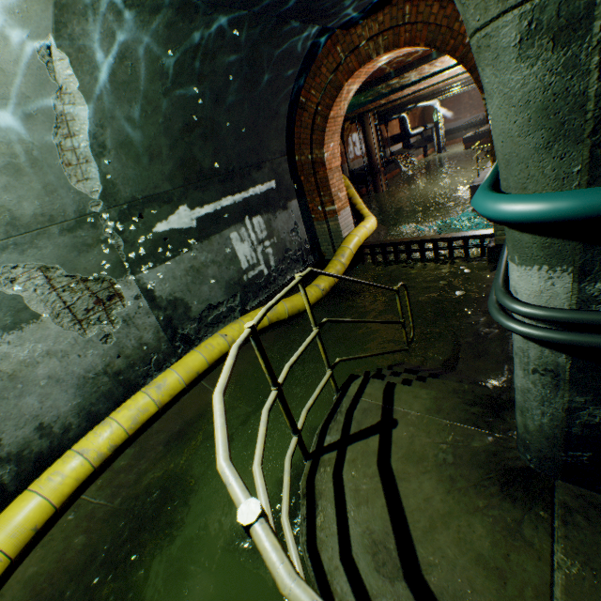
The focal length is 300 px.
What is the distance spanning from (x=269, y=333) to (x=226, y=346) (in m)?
0.97

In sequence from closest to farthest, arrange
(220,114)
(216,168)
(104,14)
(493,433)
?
1. (493,433)
2. (104,14)
3. (220,114)
4. (216,168)

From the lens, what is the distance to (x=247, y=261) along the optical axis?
6.07 m

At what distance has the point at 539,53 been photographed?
92 centimetres

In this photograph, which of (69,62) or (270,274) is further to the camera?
(270,274)

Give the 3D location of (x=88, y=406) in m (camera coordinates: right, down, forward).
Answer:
(-2.78, 1.38, 3.94)

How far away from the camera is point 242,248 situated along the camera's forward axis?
5965 mm

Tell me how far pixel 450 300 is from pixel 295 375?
2985mm

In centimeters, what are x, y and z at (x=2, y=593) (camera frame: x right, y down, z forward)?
(-272, 267, 274)

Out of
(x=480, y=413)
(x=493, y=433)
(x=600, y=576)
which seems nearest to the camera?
(x=600, y=576)

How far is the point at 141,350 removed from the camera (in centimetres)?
452

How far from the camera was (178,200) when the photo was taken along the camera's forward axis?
190 inches

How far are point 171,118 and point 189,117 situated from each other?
31cm

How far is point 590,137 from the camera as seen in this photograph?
0.96 meters

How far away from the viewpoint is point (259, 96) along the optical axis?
527 cm

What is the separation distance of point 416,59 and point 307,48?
5702mm

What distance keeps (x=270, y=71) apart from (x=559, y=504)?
6317mm

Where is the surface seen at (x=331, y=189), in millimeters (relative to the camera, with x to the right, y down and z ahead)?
(717, -2614, 7059)

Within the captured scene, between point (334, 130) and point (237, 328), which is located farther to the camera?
point (334, 130)

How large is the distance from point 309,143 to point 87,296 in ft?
17.2

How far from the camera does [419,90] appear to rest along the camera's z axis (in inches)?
686

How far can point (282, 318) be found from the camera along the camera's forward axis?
595 cm

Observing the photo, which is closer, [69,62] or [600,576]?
[600,576]
